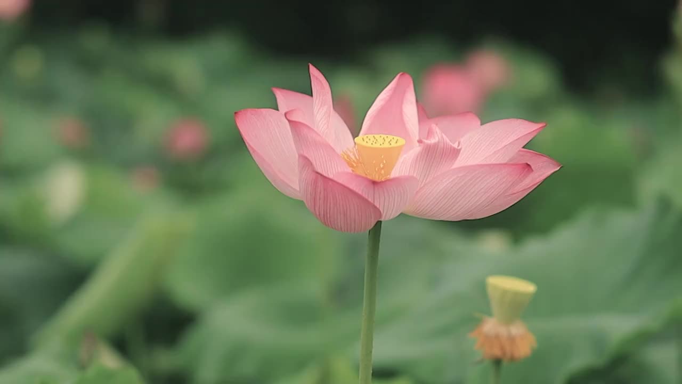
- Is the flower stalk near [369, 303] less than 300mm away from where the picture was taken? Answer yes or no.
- no
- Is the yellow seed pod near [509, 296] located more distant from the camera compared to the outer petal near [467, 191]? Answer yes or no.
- yes
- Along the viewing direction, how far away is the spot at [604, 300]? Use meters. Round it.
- Close to 1.25m.
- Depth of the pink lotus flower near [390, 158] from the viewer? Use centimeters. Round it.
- Depth: 80cm.
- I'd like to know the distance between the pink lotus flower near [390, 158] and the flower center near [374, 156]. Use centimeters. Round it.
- About 1cm.
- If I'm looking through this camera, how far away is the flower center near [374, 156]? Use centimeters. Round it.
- I'd say 79cm.
